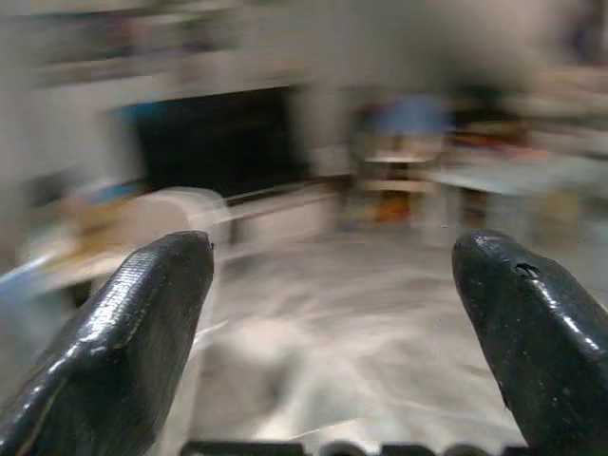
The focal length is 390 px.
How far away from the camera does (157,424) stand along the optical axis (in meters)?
0.07

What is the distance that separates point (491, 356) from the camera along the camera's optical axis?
0.263 feet

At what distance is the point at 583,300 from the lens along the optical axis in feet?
0.21

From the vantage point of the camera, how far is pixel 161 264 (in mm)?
74

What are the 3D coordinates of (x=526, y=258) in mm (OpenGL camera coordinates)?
(44, -6, -76)

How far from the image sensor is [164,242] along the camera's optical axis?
8.3 centimetres

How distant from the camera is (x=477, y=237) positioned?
0.299 feet

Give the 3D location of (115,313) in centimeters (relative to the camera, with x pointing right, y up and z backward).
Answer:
(-3.2, -1.4, -6.4)

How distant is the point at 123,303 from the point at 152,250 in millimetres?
17

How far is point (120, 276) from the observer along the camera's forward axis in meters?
0.07

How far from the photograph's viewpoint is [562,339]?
6.1 centimetres

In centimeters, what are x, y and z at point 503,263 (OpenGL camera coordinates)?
(4.0, -0.7, -7.9)

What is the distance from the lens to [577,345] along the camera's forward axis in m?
0.06

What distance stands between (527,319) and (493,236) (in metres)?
0.03
